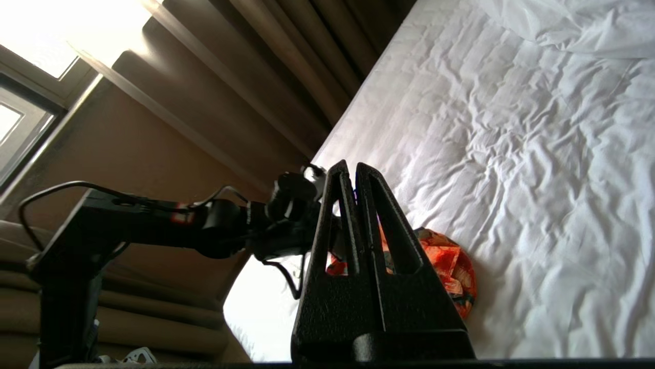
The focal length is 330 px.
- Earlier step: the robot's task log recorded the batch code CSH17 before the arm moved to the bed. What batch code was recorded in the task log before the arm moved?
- The recorded batch code was CSH17.
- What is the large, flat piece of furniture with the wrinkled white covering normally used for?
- Sleeping or resting
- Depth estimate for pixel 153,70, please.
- 1404 mm
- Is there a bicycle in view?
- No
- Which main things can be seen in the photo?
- Black robot arm, black gripper fingers, bed with white bedding, orange patterned item, brown curtains, window
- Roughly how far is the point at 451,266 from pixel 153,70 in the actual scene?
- 1409 mm
